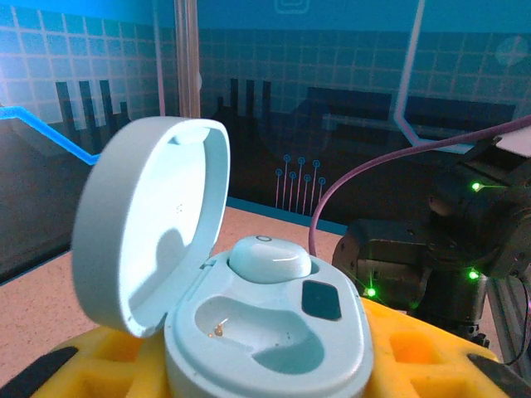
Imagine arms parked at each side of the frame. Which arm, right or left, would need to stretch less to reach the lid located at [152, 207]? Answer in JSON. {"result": "left"}
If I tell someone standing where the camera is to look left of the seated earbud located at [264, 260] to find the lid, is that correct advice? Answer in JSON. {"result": "yes"}
